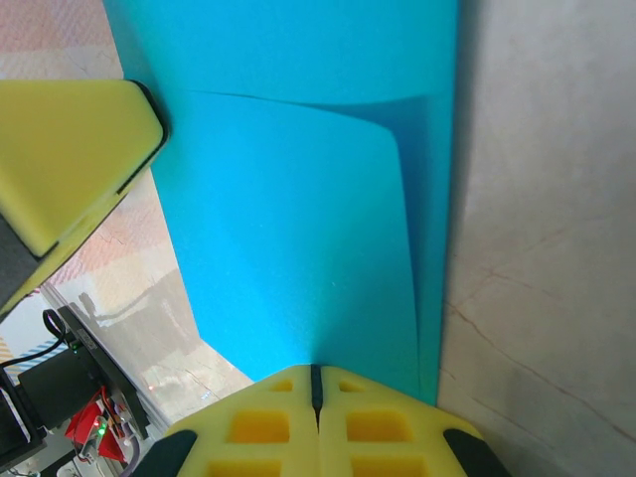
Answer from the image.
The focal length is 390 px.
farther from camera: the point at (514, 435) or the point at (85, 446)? Probably the point at (85, 446).
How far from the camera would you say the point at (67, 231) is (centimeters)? It's roughly 8.0cm from the lens.
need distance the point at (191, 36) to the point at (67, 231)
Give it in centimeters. Around 4.6cm.
